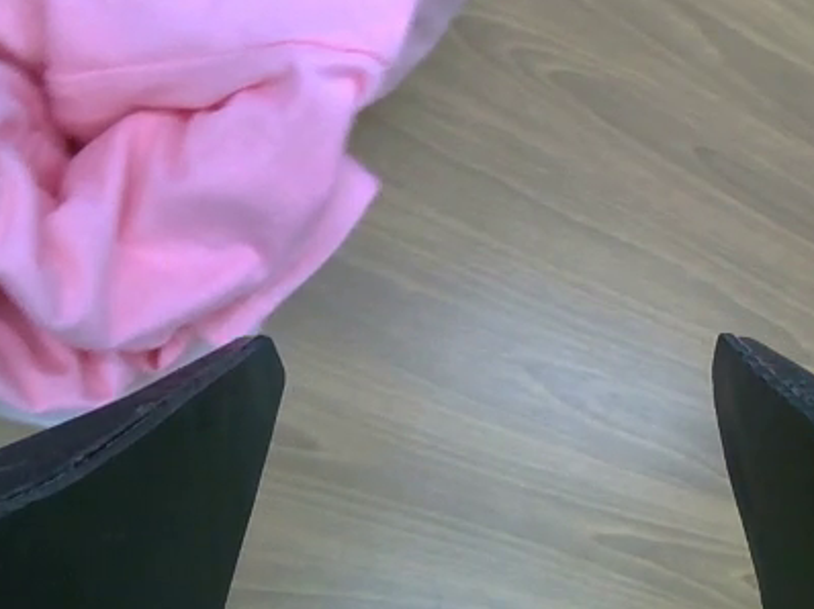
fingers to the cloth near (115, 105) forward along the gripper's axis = 0.097m
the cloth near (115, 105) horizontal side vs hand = left
